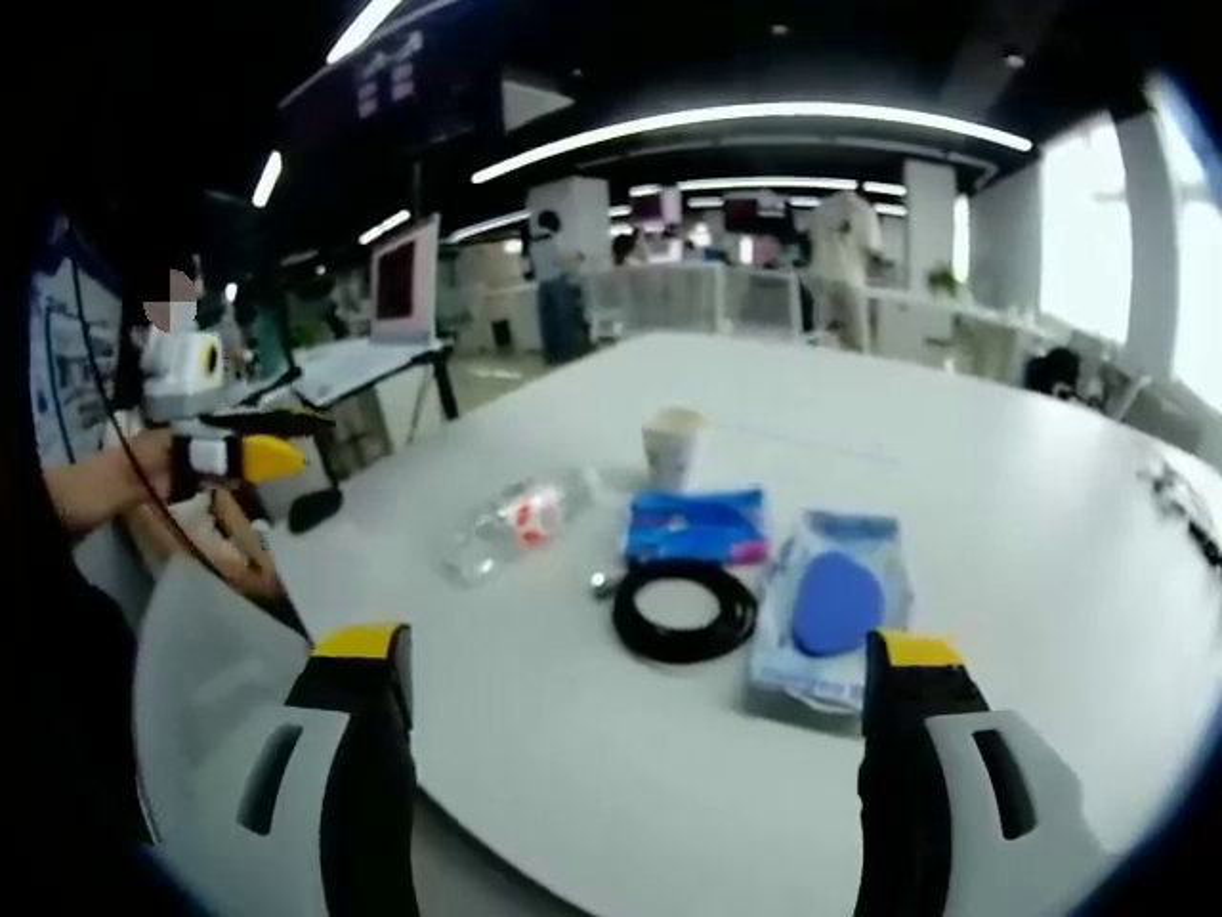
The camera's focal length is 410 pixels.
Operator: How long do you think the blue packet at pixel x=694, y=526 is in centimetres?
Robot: 12.6 centimetres.
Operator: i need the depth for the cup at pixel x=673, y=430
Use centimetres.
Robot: 44.8 centimetres.
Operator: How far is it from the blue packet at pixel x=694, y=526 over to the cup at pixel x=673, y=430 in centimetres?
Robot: 11.9 centimetres.
